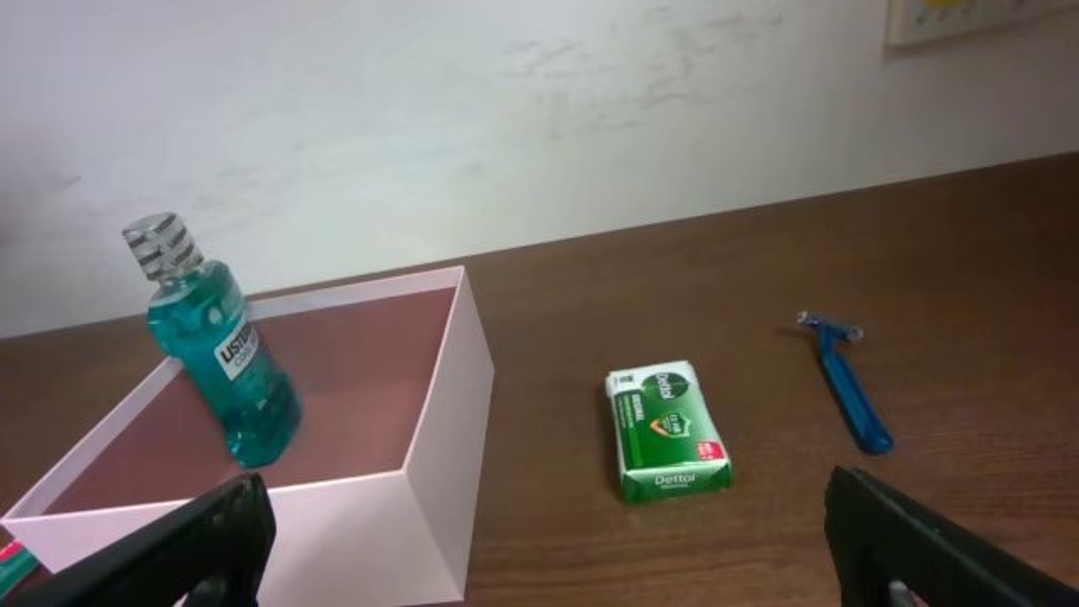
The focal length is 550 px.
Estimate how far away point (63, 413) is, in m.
0.500
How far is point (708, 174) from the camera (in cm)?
59.8
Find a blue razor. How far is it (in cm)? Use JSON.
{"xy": [867, 427], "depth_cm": 30.0}
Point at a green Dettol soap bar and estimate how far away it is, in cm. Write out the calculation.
Pixel: (671, 452)
Opposite edges: (617, 438), (712, 423)
Apparent size = √((712 - 617)² + (438 - 423)²) = 96 px
Actual size ≈ 5.3 cm
Depth = focal length × actual size / apparent size = 550 × 5.3 / 96 = 30.4 cm
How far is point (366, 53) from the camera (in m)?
0.543
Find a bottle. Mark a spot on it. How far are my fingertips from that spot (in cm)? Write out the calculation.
Where the fingertips would meet: pixel (533, 502), depth ≈ 9.5 cm
Bottle: pixel (199, 322), depth ≈ 32.8 cm
Ahead = object depth - fingertip depth = 32.8 - 9.5 = 23.3 cm
Right of the fingertips ≈ -20.2 cm
Down from the fingertips ≈ -2.2 cm
Straight-line distance = √(ahead² + right² + down²) = √(23.3² + (-20.2)² + (-2.2)²) = 30.9 cm
